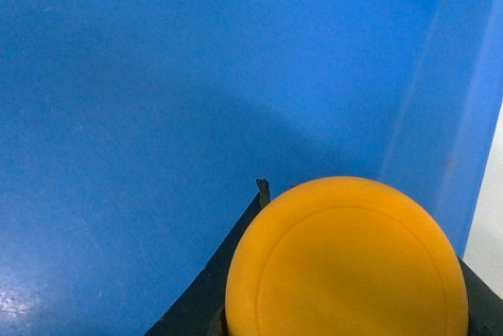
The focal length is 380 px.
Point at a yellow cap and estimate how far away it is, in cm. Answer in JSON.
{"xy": [349, 270], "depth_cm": 6.7}
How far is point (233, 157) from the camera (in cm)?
13.5
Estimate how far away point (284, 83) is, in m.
0.149
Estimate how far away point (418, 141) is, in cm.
14.3
